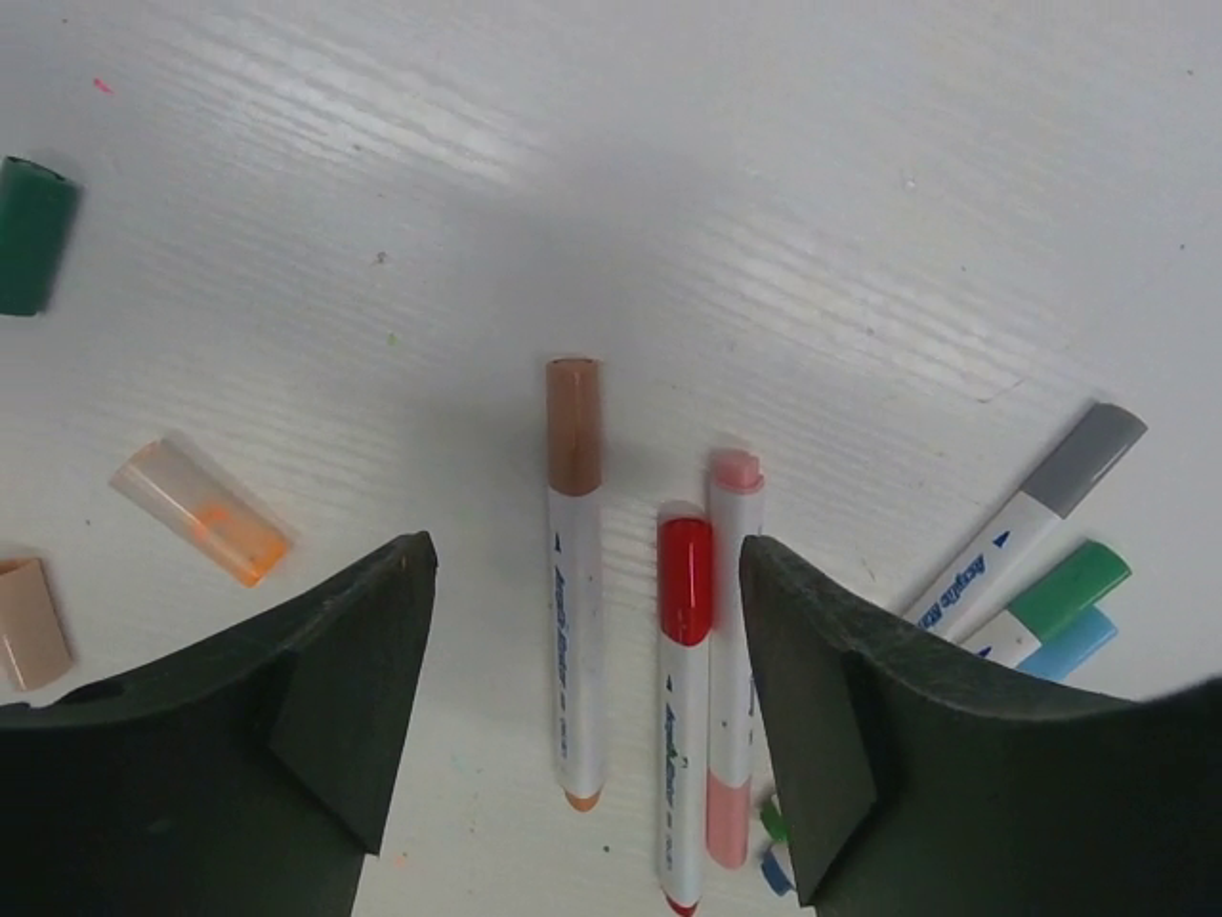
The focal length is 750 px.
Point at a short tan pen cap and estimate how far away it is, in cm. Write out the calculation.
Position in the image: (35, 650)
Edges: (6, 562), (45, 684)
Size in pixels = √((45 - 6)² + (684 - 562)²) = 128 px
Real size ≈ 3.2 cm
Distance from the camera = focal length · real size / size in pixels = 750 · 3.2 / 128 = 18.8 cm
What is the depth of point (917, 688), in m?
0.072
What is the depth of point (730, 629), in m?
0.190
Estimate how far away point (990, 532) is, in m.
0.194
